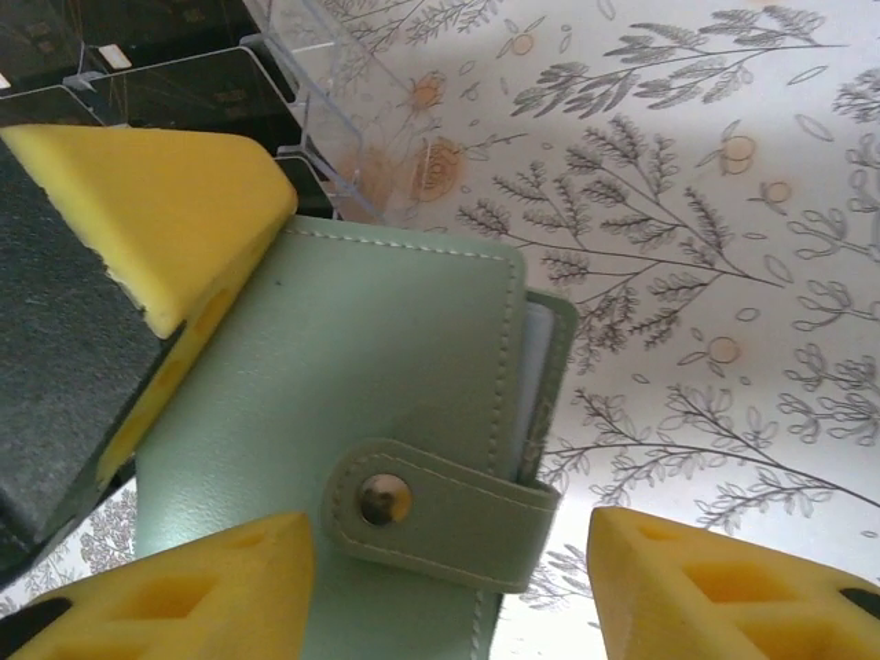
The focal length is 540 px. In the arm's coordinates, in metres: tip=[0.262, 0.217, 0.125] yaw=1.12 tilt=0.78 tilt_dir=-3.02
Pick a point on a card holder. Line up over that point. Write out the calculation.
Card holder: pixel (349, 399)
Going straight down, the gripper lands at: (450, 534)
Error right in the image ≈ -0.013 m
Error up in the image ≈ 0.024 m
Image right, in the arm's axes = (cos(yaw), sin(yaw)) = (cos(1.12), sin(1.12)) = (0.436, 0.900)
Image up, in the arm's axes = (-sin(yaw), cos(yaw)) = (-0.900, 0.436)
Move = error right × image right + error up × image up = -0.013 × (0.436, 0.900) + 0.024 × (-0.900, 0.436) = (-0.027, -0.001) m
Target = tip + move = (0.262, 0.217) + (-0.027, -0.001) = (0.235, 0.216) m
Distance to move = √((-0.027)² + (-0.001)²) = 0.027 m
Lined up already (within 0.02 m)? 0.027 ≥ 0.02, so no
